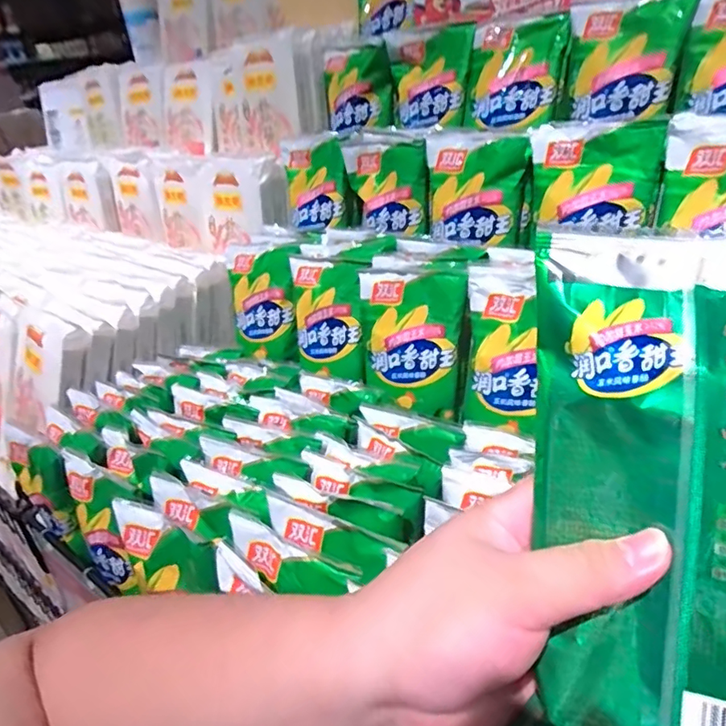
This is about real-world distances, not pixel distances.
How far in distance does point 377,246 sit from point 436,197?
8.0 cm

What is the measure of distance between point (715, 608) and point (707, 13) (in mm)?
501

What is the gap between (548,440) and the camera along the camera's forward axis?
19.9cm

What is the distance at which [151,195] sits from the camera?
2.716 ft

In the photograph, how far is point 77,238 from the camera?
2.659 ft

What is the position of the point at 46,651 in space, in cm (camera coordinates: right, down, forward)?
(-16.3, 14.9, 26.8)

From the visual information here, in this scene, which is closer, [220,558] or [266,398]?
[220,558]

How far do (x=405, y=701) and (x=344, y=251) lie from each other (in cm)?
45.7

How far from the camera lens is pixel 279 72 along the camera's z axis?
64.5 centimetres

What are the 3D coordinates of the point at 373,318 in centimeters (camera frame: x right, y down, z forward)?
(1.0, -4.4, 51.4)

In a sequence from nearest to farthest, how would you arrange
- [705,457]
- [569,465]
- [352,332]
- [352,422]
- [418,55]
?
1. [705,457]
2. [569,465]
3. [352,422]
4. [352,332]
5. [418,55]

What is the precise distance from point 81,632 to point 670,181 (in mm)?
525

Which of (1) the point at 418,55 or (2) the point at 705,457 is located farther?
(1) the point at 418,55

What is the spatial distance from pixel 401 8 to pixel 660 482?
67.6 centimetres

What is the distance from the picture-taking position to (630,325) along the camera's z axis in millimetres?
187

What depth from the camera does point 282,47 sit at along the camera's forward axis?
24.42 inches

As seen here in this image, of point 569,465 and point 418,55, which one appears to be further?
point 418,55

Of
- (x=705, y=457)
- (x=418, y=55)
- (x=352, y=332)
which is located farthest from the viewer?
(x=418, y=55)

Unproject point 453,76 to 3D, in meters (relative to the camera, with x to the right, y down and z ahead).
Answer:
(0.102, -0.323, 0.586)

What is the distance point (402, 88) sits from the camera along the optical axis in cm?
61.8

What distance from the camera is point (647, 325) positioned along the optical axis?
18.6 cm

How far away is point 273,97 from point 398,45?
180 millimetres

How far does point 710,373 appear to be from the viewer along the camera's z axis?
17.5 centimetres
